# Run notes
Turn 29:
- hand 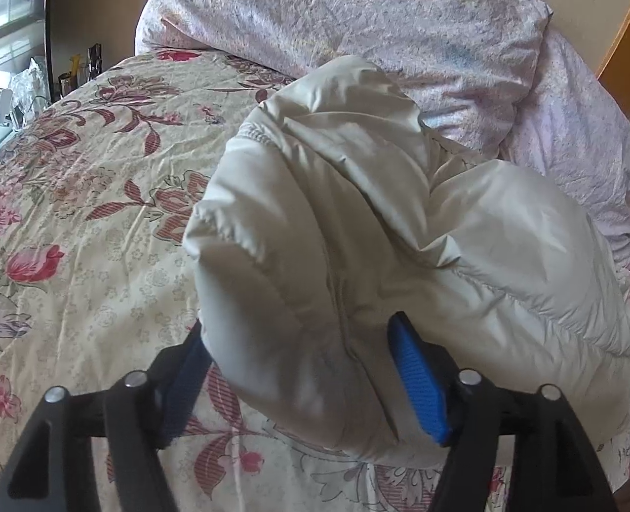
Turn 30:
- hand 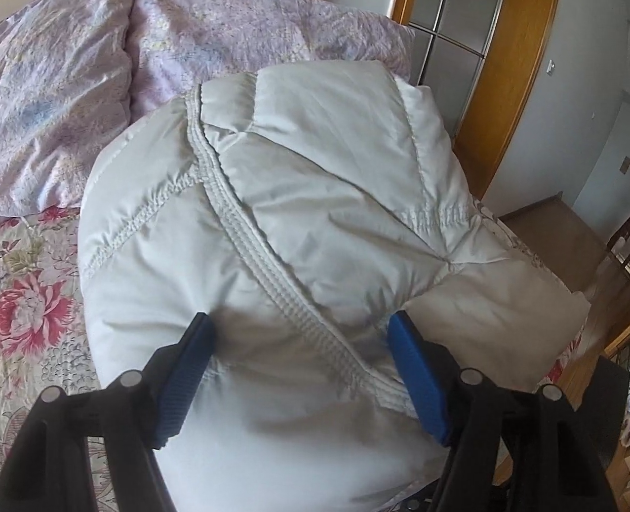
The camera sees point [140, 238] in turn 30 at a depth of 12.8 centimetres.
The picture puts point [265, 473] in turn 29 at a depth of 12.5 centimetres.
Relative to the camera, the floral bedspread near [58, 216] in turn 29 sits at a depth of 15.6 centimetres.
